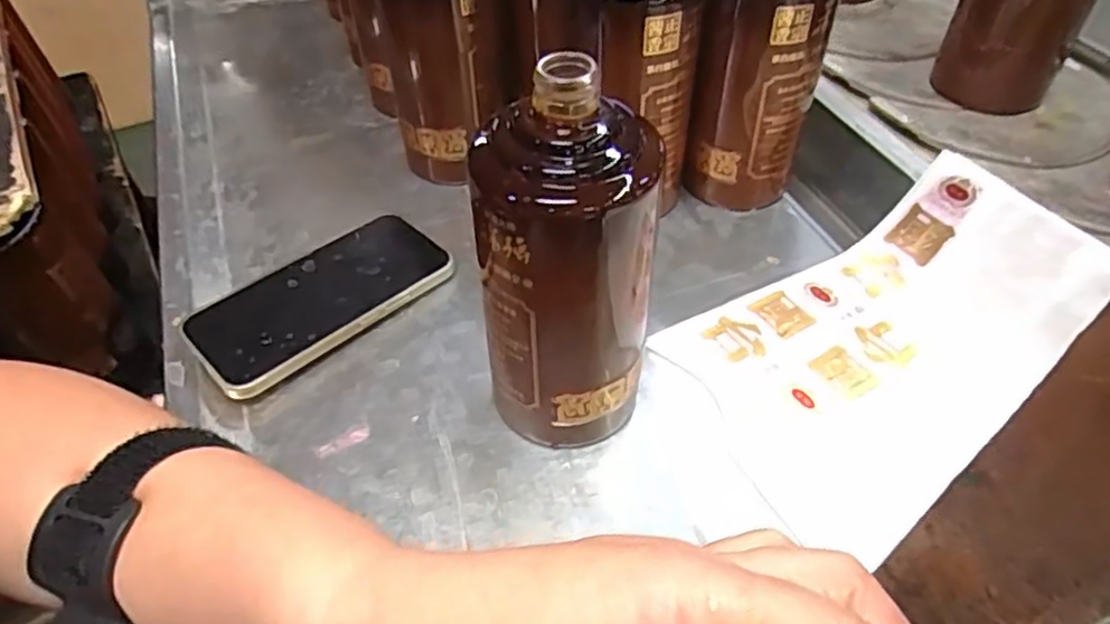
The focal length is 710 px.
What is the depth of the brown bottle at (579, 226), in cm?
32.3
